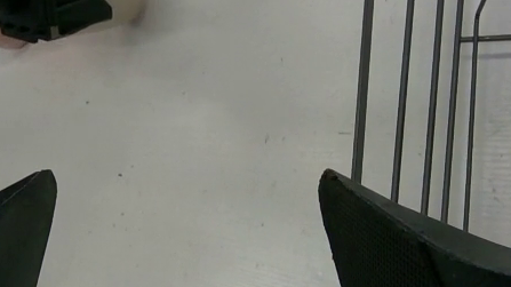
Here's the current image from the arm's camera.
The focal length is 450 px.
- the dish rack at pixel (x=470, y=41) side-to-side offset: 0.18 m right.
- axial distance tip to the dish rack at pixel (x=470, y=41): 0.14 m.
